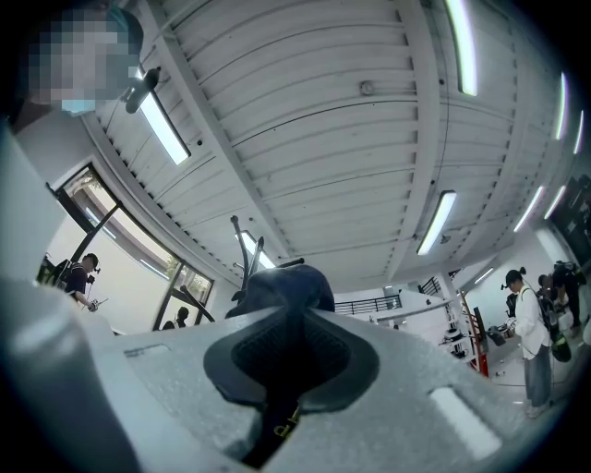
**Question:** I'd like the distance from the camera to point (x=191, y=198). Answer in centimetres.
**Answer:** roughly 165.3 centimetres

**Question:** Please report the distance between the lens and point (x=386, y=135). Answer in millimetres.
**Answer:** roughly 1007 millimetres

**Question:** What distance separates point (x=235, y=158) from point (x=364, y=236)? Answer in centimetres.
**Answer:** roughly 200.0 centimetres

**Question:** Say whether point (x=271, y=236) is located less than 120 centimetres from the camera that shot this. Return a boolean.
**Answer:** false

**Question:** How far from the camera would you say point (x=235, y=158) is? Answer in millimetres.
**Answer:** roughly 1231 millimetres

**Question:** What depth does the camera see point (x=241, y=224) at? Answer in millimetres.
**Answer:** roughly 2008 millimetres

